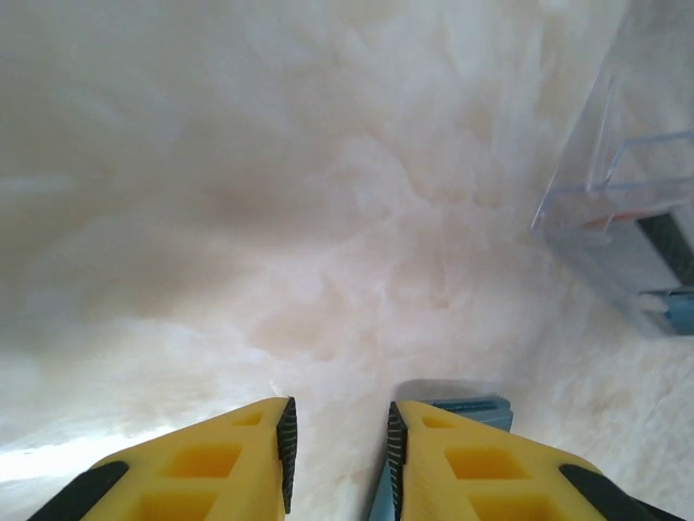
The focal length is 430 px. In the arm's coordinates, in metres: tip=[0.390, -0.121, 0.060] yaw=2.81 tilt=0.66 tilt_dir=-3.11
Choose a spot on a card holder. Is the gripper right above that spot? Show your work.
Card holder: pixel (477, 409)
Spot straight below the gripper: (254, 348)
Offset right in the picture: about 0.107 m
Offset up in the picture: about -0.057 m
Picture right, in the arm's axes = (cos(yaw), sin(yaw)) = (cos(2.81), sin(2.81)) = (-0.946, 0.326)
Picture up, in the arm's axes = (-sin(yaw), cos(yaw)) = (-0.326, -0.946)
Move = offset right * picture right + offset up * picture up = 0.107 * (-0.946, 0.326) + (-0.057) * (-0.326, -0.946) = (-0.083, 0.089) m
New position = tip + move = (0.390, -0.121) + (-0.083, 0.089) = (0.307, -0.032) m
Distance to move = sqrt((-0.083)^2 + 0.089^2) = 0.122 m
Lined up (within 0.02 m)? 0.122 >= 0.02, so no
